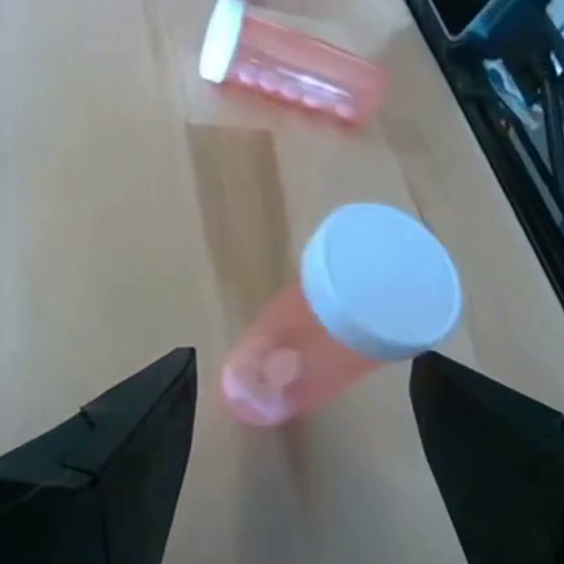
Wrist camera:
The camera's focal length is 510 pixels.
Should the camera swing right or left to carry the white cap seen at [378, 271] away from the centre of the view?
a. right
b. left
b.

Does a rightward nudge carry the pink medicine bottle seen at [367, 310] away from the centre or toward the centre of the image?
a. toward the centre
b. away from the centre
b.

